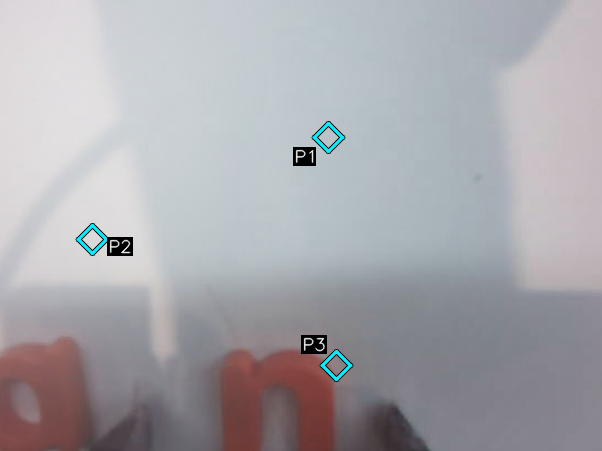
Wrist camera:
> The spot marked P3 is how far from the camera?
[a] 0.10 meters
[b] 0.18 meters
[a]
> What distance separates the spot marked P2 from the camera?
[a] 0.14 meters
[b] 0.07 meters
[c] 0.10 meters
[c]
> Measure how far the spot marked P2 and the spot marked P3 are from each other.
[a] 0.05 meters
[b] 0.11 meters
[a]
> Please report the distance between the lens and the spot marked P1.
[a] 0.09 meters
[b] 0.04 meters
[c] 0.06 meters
[a]
